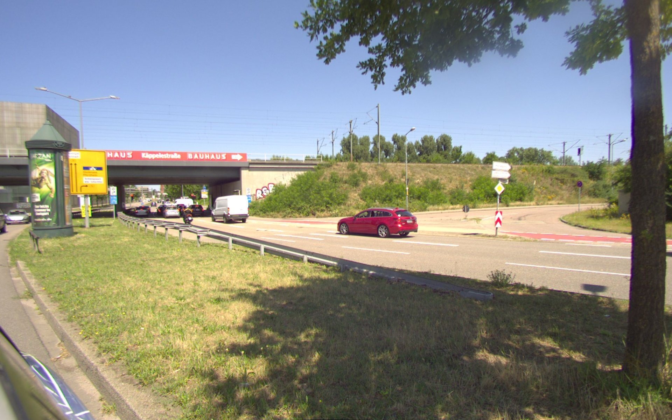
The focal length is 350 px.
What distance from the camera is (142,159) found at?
41.0 m

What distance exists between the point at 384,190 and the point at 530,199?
822 inches

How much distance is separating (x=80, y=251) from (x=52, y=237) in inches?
226

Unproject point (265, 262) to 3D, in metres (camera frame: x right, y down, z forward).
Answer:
(-1.62, 1.30, 8.68)

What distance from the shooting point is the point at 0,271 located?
8.78 metres

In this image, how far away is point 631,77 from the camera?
2.37m

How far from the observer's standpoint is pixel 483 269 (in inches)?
323

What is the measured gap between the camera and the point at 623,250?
37.3 ft

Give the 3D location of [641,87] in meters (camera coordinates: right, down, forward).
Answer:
(2.15, -0.81, 2.42)

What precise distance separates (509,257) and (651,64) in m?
8.78

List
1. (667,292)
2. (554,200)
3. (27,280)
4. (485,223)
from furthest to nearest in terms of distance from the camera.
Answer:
(554,200)
(485,223)
(27,280)
(667,292)

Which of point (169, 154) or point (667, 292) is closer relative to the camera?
point (667, 292)

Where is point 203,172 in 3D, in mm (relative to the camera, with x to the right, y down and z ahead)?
(-16455, -4586, 45195)

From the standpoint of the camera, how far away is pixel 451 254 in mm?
10786

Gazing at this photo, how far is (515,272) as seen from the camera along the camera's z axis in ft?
25.8

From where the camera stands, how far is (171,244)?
14073 millimetres

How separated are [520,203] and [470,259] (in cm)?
4009

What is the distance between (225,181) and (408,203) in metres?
27.3

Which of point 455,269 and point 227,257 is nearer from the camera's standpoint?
point 455,269

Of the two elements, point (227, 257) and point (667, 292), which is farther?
point (227, 257)

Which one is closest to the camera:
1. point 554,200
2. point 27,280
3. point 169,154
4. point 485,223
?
point 27,280

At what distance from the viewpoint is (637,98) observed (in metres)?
2.42

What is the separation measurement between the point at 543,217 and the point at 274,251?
29.3 m
